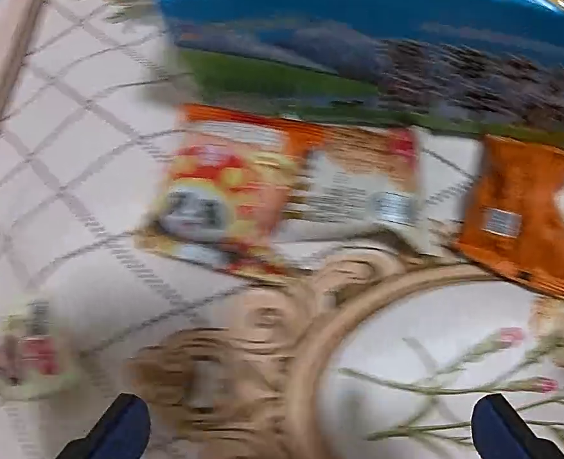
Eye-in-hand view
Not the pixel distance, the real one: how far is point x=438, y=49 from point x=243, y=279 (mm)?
Approx. 143 mm
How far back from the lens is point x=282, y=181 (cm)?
Approx. 19.4 cm
